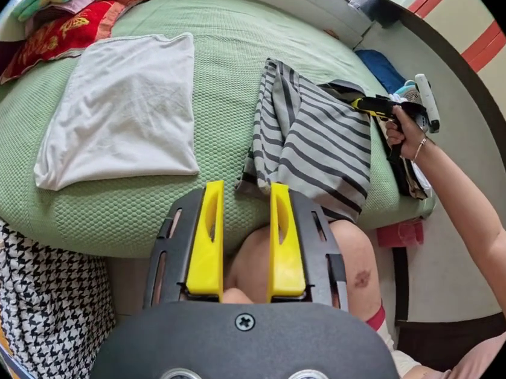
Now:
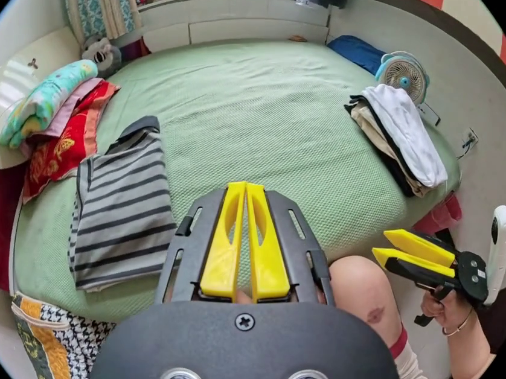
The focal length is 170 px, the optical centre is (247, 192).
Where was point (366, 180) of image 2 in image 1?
[376, 164]
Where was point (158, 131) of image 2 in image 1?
[194, 39]
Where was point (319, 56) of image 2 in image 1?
[348, 55]
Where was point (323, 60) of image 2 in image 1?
[351, 60]
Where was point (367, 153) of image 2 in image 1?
[378, 145]
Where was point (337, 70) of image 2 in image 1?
[361, 73]
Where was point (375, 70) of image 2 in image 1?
[391, 90]
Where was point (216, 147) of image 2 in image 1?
[256, 74]
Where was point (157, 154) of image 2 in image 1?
[192, 54]
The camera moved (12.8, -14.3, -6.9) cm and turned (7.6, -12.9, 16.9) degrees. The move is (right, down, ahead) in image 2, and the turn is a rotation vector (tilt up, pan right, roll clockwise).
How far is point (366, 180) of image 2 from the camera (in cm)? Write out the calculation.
Match in image 1: (376, 164)
Lens distortion: too large to triangulate
Depth by eye ≈ 46.6 cm
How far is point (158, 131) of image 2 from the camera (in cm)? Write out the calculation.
Match in image 1: (194, 39)
Lens distortion: too large to triangulate
Depth by eye ≈ 52.9 cm
